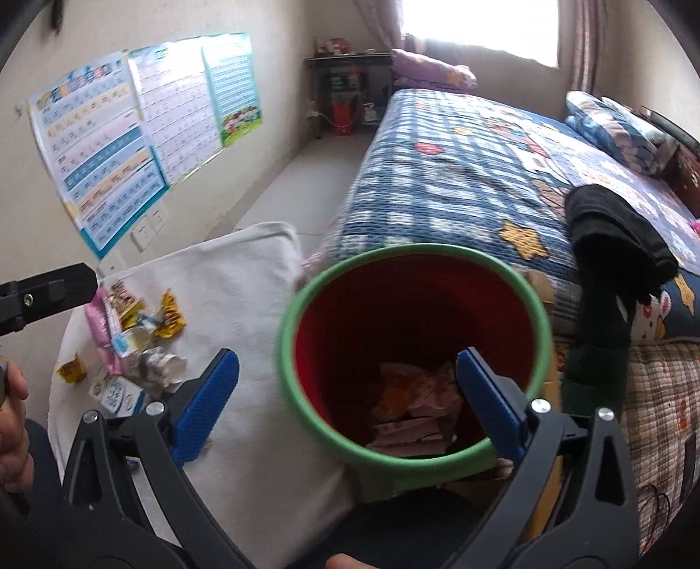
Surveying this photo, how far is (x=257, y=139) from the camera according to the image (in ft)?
4.360

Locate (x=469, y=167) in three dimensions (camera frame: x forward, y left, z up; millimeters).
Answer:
(528, -273, 240)

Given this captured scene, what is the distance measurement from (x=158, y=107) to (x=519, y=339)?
3.799 feet

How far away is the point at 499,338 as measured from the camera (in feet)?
0.873

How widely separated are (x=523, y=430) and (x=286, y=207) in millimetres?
1404

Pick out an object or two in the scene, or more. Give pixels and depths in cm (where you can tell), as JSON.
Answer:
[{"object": "pink packet", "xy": [99, 324]}, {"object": "white-covered table", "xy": [245, 280], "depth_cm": 39.1}, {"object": "blue-white carton", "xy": [116, 394]}, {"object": "blue checked quilt", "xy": [460, 175], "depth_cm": 50.8}]

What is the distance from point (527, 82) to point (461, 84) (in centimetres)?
85.4

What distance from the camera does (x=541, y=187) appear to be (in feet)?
1.695

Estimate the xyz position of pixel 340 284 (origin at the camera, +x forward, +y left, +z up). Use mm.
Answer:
(301, 9, -11)

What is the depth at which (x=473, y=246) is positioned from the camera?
0.345 m

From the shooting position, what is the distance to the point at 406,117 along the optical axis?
2.723ft

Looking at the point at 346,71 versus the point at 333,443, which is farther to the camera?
the point at 346,71

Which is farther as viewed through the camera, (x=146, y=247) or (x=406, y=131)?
(x=146, y=247)

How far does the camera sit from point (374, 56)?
5.172ft

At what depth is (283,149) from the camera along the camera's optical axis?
1.640 meters

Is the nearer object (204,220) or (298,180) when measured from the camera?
(204,220)

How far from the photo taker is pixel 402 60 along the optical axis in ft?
4.641

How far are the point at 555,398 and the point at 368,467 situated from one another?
166 millimetres
